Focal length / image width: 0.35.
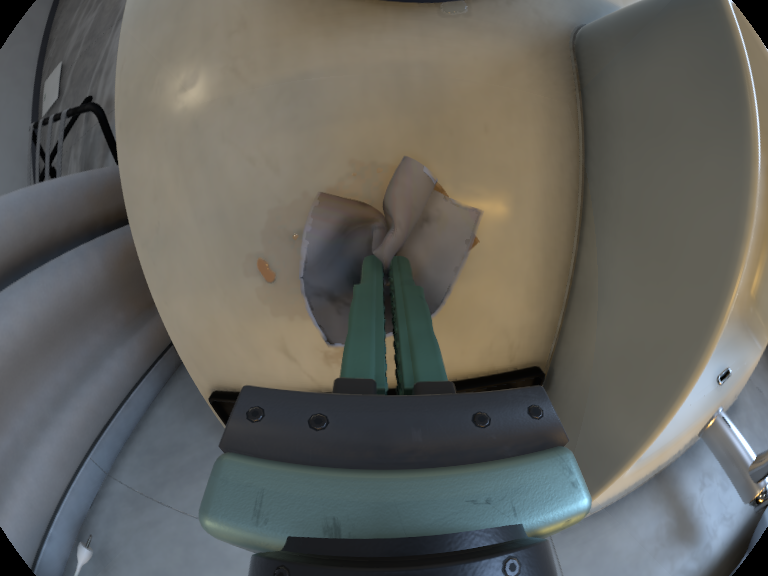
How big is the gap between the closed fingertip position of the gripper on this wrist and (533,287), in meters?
0.112

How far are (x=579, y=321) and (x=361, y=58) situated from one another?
0.760 feet

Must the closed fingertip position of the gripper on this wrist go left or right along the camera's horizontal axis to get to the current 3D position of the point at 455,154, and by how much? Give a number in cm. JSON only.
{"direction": "right", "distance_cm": 4.1}

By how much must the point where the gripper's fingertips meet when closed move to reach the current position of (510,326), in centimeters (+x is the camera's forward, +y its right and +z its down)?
(2.9, 9.8, 4.3)

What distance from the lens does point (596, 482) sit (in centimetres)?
12.1

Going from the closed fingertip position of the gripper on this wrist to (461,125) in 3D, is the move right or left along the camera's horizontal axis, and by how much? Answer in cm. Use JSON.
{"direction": "right", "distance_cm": 4.4}

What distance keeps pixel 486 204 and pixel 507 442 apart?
14.3cm

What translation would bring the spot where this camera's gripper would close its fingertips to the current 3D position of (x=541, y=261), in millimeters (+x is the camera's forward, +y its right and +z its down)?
(6, 113, -7)

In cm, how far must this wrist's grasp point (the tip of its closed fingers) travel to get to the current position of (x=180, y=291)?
16.7

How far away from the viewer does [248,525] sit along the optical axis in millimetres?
30

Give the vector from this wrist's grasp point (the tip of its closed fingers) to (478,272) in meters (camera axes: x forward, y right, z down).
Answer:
(0.009, 0.063, 0.002)

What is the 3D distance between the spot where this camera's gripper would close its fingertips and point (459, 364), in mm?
106

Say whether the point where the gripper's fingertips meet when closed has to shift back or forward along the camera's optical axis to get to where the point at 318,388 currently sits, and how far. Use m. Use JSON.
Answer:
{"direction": "forward", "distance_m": 0.052}

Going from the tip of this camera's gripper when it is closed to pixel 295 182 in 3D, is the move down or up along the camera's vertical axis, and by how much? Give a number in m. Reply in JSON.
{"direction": "up", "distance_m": 0.051}

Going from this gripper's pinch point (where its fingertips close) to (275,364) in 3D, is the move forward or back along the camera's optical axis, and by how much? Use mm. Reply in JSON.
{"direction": "forward", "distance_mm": 40}

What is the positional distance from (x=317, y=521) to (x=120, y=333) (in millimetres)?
520

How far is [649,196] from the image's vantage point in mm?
89

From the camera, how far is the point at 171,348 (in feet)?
1.414

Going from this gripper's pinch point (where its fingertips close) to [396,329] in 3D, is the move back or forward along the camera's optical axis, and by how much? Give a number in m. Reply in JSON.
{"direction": "back", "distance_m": 0.062}

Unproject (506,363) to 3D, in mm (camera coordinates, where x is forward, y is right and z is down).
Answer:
(214, 106, 65)
